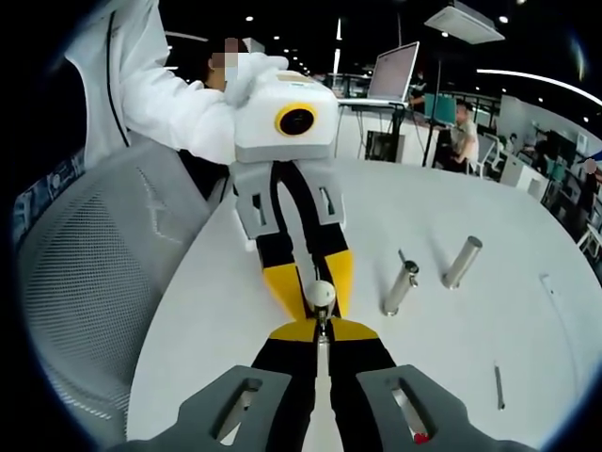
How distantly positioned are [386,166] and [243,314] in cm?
47.8

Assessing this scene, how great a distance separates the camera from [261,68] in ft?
0.340

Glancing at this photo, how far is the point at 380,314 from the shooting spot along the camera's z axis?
16.8 cm

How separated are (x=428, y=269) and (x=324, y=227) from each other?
0.506 ft

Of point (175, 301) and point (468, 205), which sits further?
point (468, 205)

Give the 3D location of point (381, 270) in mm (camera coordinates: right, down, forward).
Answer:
(77, 44, 212)

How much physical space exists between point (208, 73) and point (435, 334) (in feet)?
2.869

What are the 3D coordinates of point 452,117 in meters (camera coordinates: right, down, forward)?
(1.175, -0.950, 1.163)

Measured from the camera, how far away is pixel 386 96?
1.864 ft

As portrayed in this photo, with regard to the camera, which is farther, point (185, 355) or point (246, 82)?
point (185, 355)

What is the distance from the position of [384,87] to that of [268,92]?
2.422 feet

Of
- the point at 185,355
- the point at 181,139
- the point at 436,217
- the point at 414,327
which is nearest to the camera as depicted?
the point at 185,355

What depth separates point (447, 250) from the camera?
236 millimetres

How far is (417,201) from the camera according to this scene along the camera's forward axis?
0.343m

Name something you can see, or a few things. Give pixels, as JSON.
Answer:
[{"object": "thin grey wire cotter pin", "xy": [322, 330]}]

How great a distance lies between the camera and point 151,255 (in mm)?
212

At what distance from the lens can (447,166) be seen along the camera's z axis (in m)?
1.678

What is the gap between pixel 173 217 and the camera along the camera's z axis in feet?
0.822
